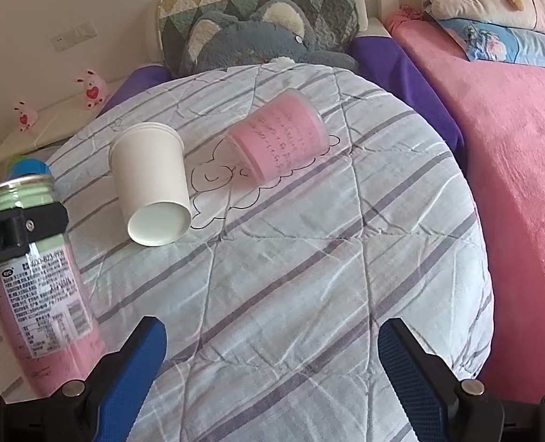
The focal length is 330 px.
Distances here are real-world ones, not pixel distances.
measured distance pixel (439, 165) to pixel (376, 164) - 60 mm
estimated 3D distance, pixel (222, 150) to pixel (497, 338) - 498 mm
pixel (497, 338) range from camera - 413 mm
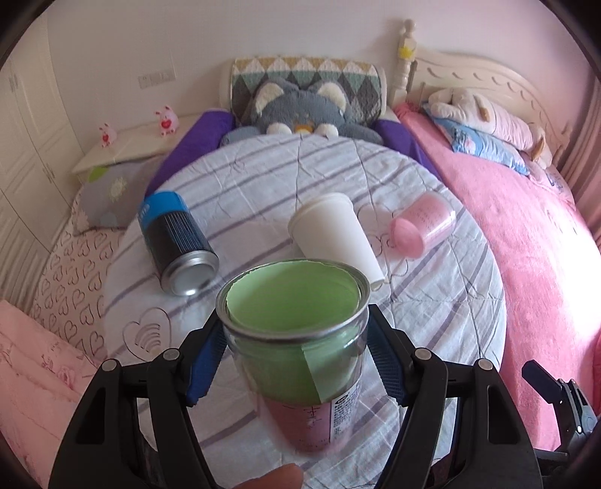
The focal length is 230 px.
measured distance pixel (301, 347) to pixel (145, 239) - 217 mm
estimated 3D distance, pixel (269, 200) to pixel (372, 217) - 140 mm
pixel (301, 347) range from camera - 75 mm
